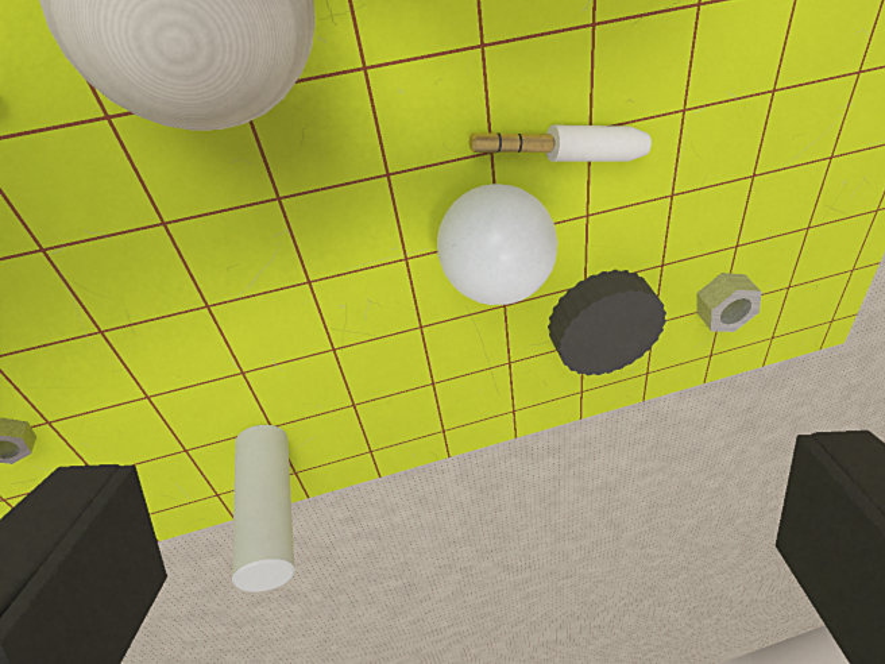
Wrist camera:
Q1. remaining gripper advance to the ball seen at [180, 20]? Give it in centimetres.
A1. 5.5 centimetres

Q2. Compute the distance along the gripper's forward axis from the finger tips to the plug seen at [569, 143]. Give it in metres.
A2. 0.138 metres

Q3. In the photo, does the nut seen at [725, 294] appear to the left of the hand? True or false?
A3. False

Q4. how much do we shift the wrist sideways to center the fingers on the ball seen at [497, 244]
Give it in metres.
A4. Right 0.010 metres

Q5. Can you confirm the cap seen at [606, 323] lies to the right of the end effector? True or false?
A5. True

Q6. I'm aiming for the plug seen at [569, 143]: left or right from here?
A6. Right

